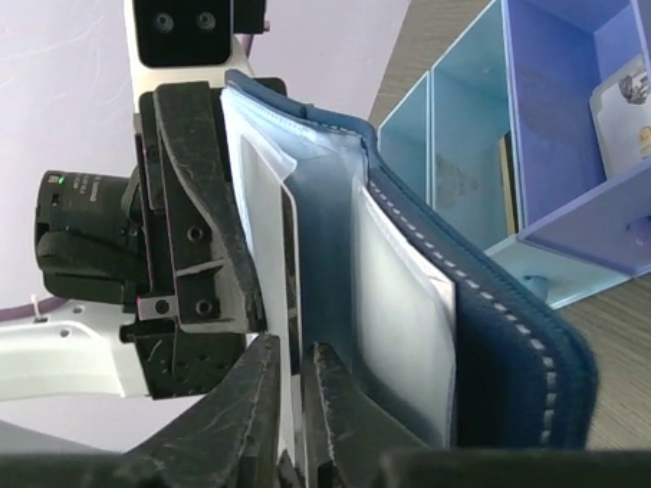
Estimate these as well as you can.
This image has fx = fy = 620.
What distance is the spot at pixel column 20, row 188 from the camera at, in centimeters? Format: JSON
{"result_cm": 69.8}
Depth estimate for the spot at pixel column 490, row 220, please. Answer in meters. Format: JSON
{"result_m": 0.394}
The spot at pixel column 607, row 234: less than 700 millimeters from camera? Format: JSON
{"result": true}
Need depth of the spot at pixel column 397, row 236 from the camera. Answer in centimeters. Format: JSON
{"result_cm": 11.1}
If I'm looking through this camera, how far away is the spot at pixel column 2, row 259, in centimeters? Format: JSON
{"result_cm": 71.6}
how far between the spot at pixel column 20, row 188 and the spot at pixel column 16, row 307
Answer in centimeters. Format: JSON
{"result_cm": 37.6}
